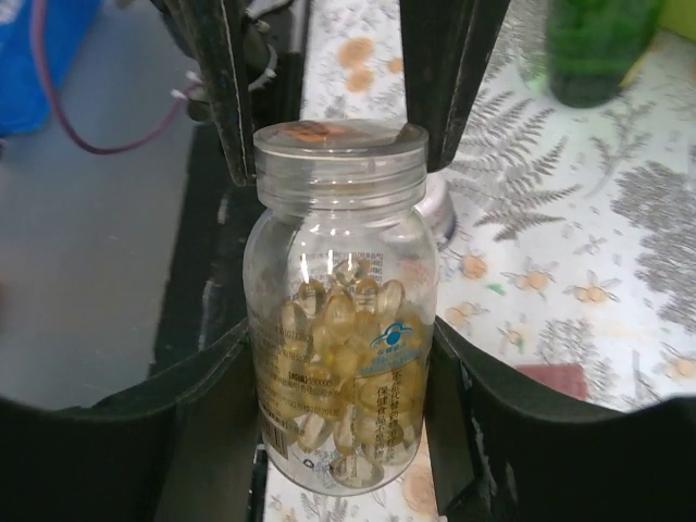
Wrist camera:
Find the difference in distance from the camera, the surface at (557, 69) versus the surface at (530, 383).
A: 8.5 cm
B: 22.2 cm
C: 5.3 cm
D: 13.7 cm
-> B
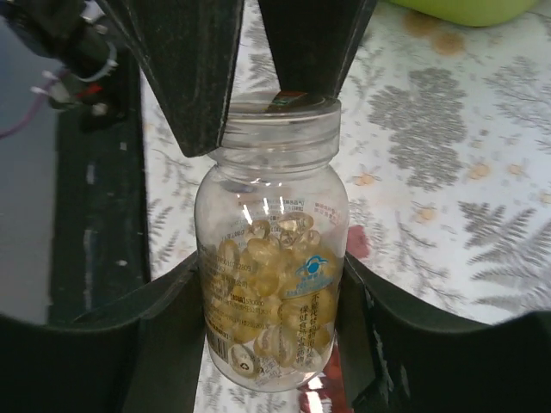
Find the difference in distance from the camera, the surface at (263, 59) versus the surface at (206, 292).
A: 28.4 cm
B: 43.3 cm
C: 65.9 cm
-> A
